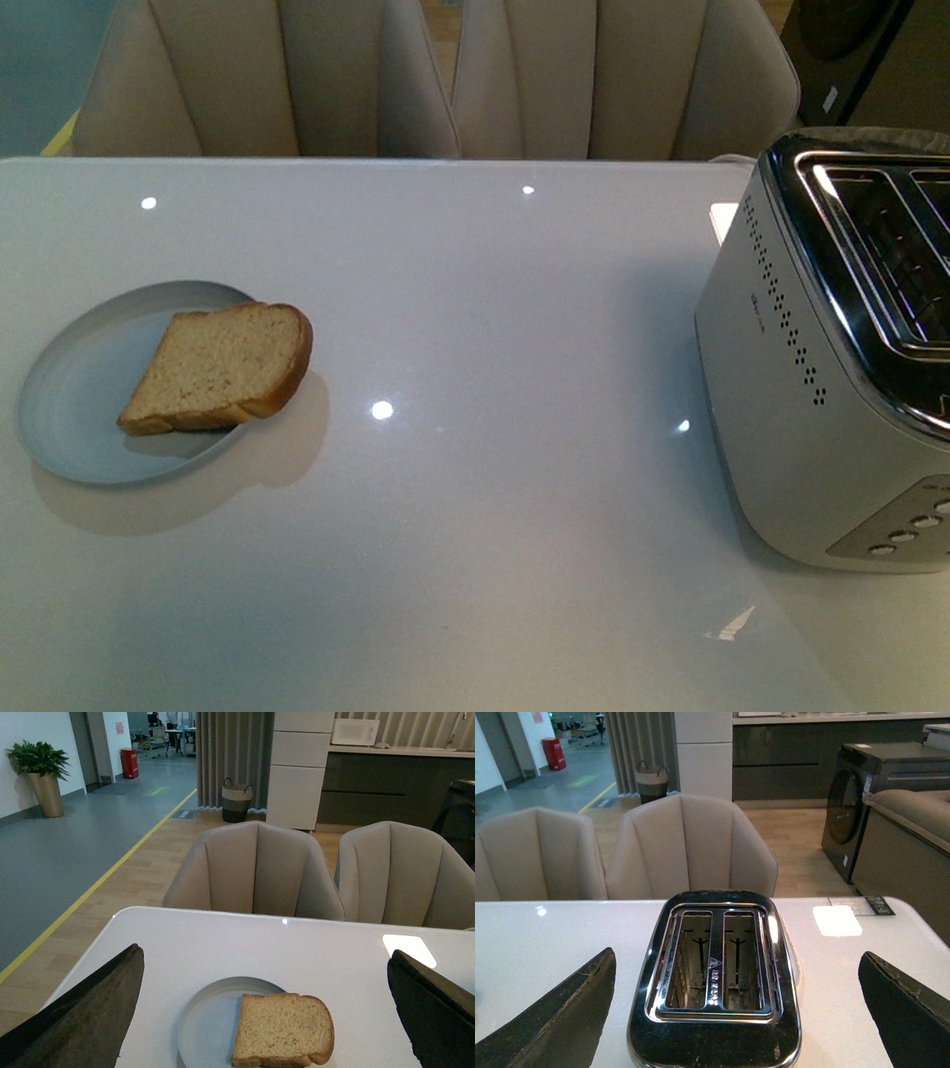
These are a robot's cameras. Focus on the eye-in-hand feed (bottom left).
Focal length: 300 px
Am I to the right of the plate at 201,1024, meaning I should slide left? -> yes
Check whether the bread at 284,1030 sits less than 10 centimeters away from the jaw tips. -> no
To have my jaws aim straight at the plate at 201,1024, which way in my camera view: up or down? -> down
Still short of the plate at 201,1024 after the jaws advance 10 centimeters straight ahead? -> yes
